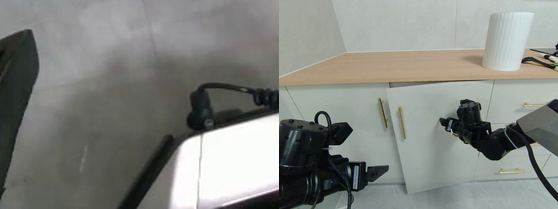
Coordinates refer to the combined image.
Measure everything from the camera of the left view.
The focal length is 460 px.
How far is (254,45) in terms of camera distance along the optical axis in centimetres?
80.9

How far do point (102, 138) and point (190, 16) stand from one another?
0.843 ft

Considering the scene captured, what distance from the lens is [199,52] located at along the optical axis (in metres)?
0.794

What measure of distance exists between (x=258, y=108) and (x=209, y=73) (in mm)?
244

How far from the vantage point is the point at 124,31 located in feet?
2.550

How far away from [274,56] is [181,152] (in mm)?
369

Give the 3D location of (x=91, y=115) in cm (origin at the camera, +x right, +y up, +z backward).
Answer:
(-7.8, -1.7, -76.5)

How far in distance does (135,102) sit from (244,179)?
0.283 m

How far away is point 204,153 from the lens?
21.08 inches

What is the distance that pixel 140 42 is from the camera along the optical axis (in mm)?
781

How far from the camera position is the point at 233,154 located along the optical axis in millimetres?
539

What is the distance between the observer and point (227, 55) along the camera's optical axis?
80.2 cm

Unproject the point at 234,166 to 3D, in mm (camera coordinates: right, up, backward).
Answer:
(111, -71, -540)

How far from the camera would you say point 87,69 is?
76.7 centimetres

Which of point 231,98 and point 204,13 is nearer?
point 231,98

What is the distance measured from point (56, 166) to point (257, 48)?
15.69 inches

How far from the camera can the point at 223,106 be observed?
22.95 inches

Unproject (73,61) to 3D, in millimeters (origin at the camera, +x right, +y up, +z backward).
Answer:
(-108, 73, -764)

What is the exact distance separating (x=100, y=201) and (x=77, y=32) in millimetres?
276

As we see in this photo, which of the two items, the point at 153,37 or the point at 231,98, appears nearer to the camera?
the point at 231,98
